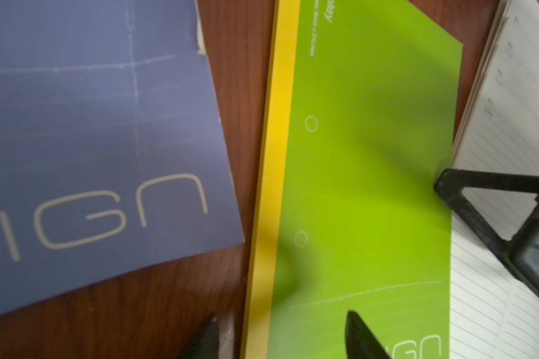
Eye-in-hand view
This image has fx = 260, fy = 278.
### How much further along its pointing direction must the tool tip go to reach the level of the green cover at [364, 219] in millimeters? Answer in JSON.
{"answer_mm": 52}

### I need to point straight at the green cover. How much left/right, how much up/down in millimeters? Answer in JSON. Count right and up as positive.
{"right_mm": 43, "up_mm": 6}

### quick check: the notebook at [78, 176] left or right of the tool tip
Answer in JSON.
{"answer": "left"}

### Estimate the distance from the camera to the notebook at [78, 176]. (Unit: millimeters) Answer in JSON.
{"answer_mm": 74}

